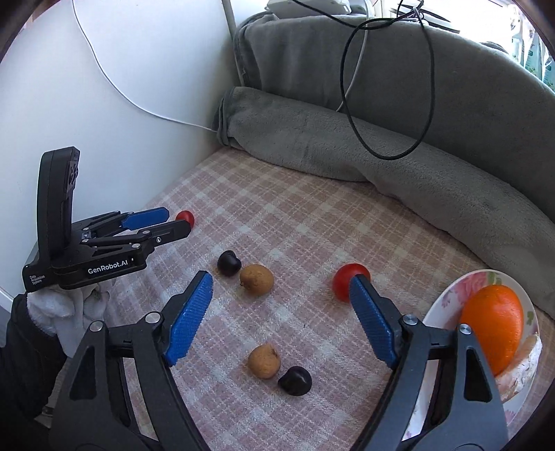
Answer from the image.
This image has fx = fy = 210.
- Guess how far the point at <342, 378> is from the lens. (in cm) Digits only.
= 12.8
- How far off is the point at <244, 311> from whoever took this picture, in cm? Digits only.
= 18.0
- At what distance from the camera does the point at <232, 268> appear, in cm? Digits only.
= 19.7
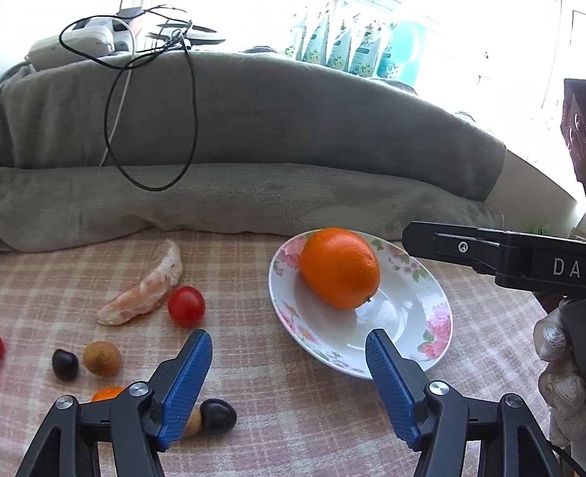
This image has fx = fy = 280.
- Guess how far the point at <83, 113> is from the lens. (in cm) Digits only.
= 22.7
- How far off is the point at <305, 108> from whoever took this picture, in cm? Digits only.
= 29.9
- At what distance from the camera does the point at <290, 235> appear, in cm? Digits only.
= 33.4
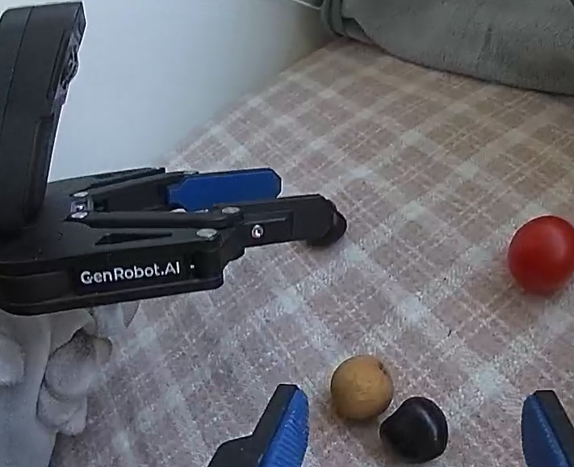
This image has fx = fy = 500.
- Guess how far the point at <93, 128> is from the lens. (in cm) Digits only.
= 38.6
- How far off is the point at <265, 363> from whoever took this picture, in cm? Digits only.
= 22.7
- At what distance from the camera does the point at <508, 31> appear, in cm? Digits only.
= 27.4
